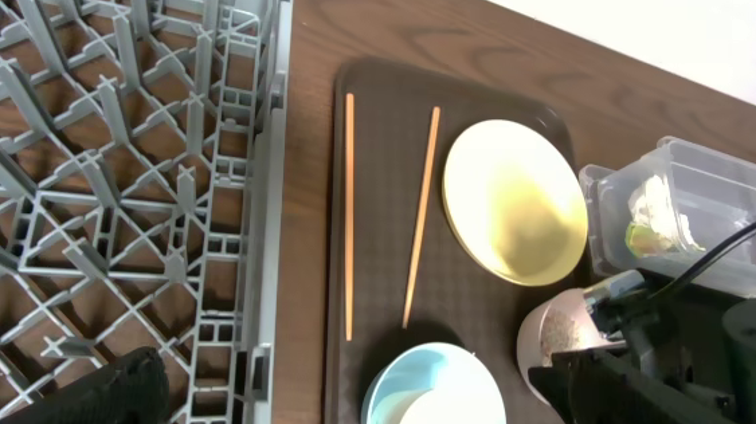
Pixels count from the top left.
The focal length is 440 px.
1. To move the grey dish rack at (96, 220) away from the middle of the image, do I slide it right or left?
Left.
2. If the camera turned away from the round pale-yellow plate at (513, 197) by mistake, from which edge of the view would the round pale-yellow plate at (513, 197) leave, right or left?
Right.
